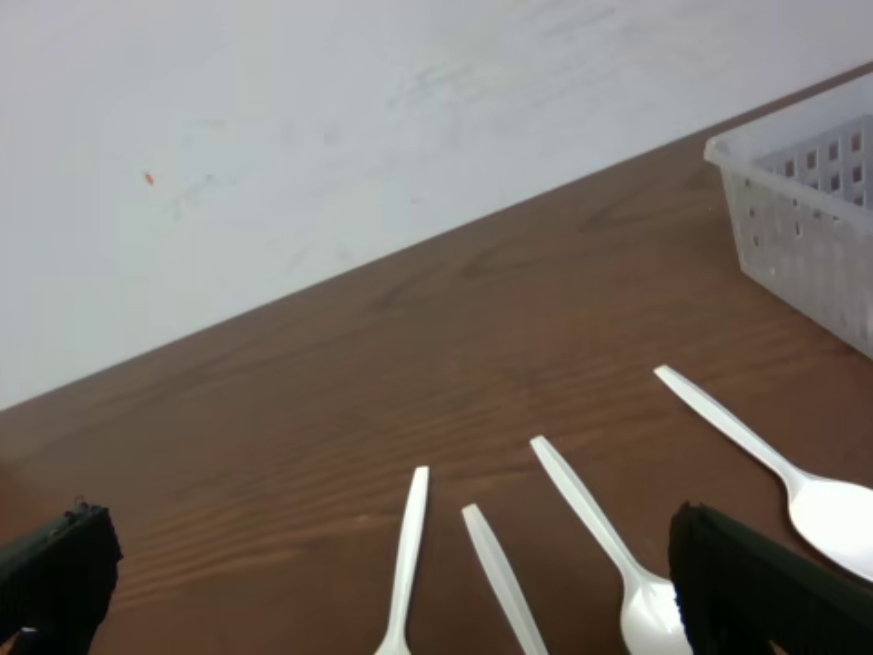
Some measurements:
How far across, left or right, is the white plastic utensil at x=497, y=566 from the jaws in metres? Number only. Positive means right.
0.052
how far to strafe and how far to raise or lower to aim at the white perforated basket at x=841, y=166
Report lengths in metres. Number only. Count right and down as positive.
(0.274, -0.005)
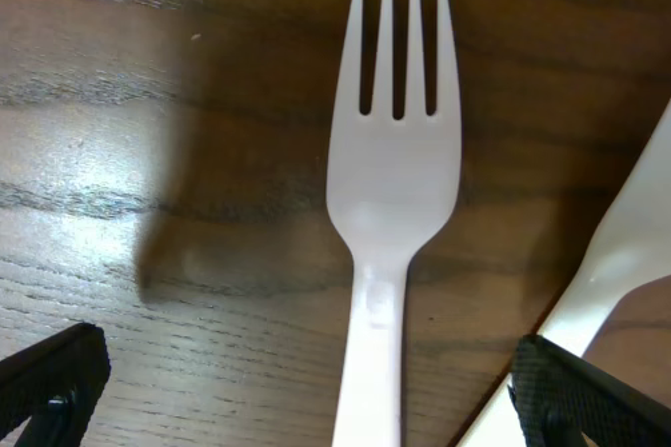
How far across, left or right, is the white plastic fork at x=670, y=220 from the jaws in metres? Number only. Count right as positive.
0.075
how far to strafe and how far to raise or lower to aim at the white plastic utensil at x=394, y=162
Report lengths in metres. Number only. Use signs: + is right and down.
(0.018, -0.043)
